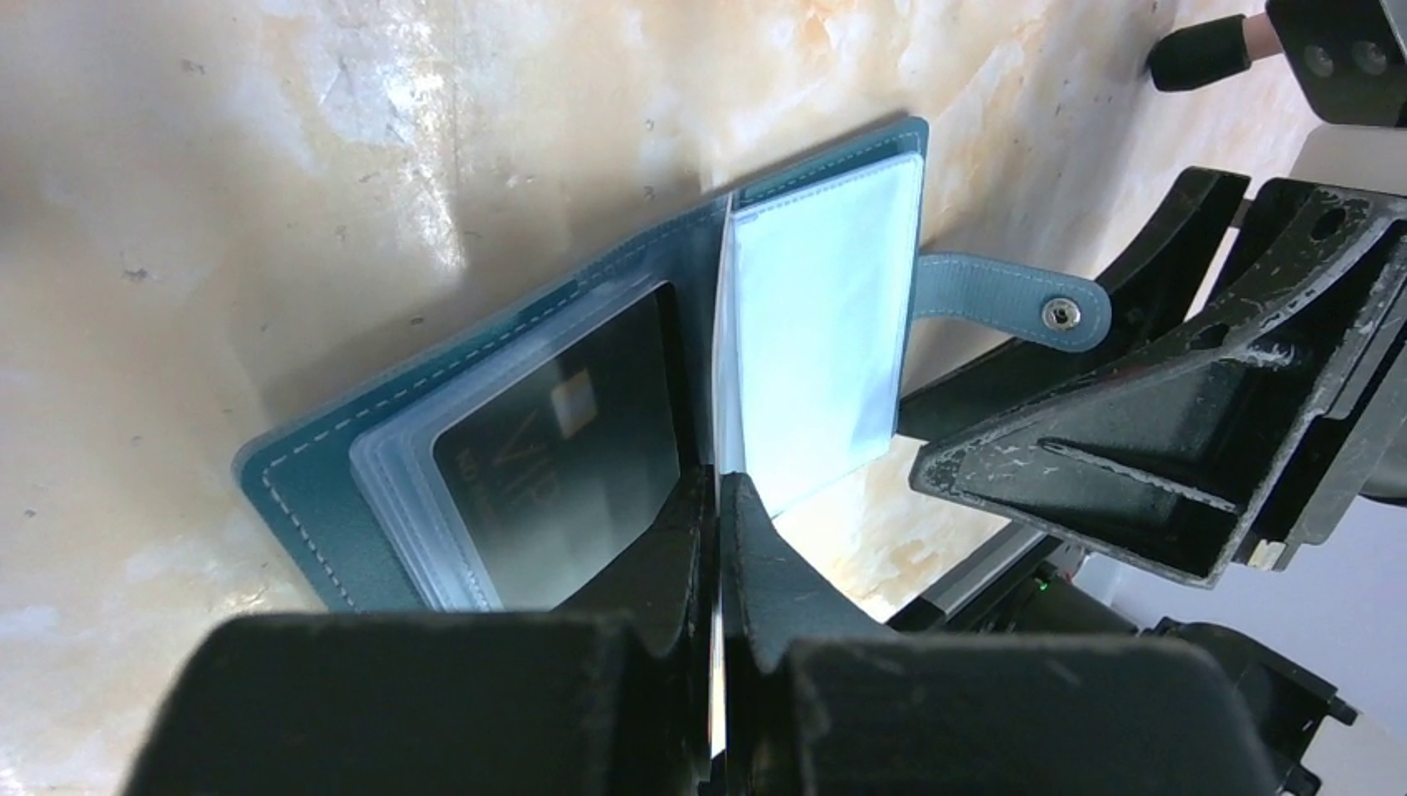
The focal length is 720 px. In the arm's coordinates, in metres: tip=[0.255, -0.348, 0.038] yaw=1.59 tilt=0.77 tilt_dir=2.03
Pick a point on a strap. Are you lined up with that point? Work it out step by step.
Strap: pixel (1042, 305)
Spot straight below the gripper: (664, 453)
Error right in the image ≈ 0.105 m
Error up in the image ≈ 0.015 m
Image right, in the arm's axes = (cos(yaw), sin(yaw)) = (cos(1.59), sin(1.59)) = (-0.019, 1.000)
Image up, in the arm's axes = (-sin(yaw), cos(yaw)) = (-1.000, -0.019)
Move = error right × image right + error up × image up = 0.105 × (-0.019, 1.000) + 0.015 × (-1.000, -0.019) = (-0.017, 0.105) m
Goal = tip + move = (0.255, -0.348) + (-0.017, 0.105) = (0.238, -0.243) m
Distance to move = √((-0.017)² + 0.105²) = 0.106 m
Lined up (within 0.02 m)? 0.106 ≥ 0.02, so no
